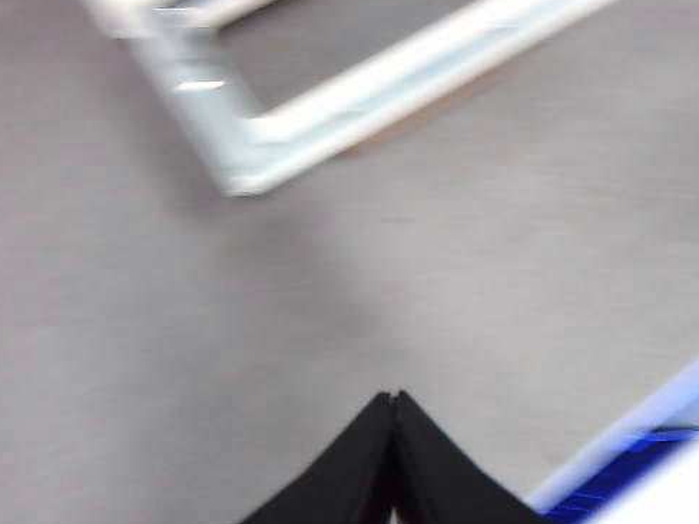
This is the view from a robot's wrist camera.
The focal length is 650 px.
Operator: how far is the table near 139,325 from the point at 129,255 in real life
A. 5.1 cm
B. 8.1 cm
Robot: A.
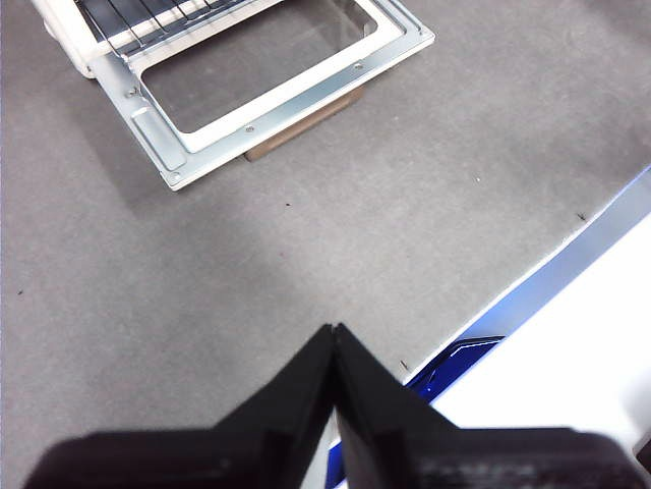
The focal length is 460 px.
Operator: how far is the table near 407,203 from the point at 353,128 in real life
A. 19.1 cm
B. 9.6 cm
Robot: B.
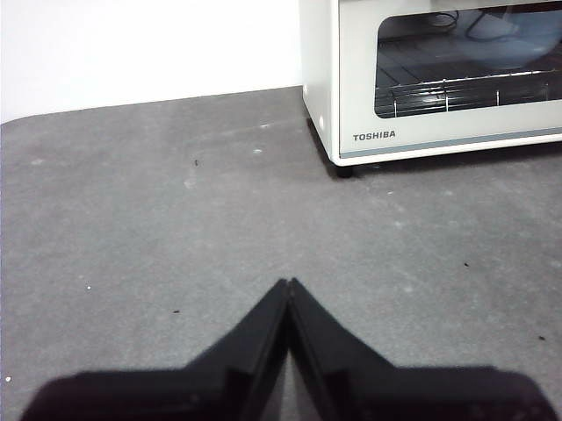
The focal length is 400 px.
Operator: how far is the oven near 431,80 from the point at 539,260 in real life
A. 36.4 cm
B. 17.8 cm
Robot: B.
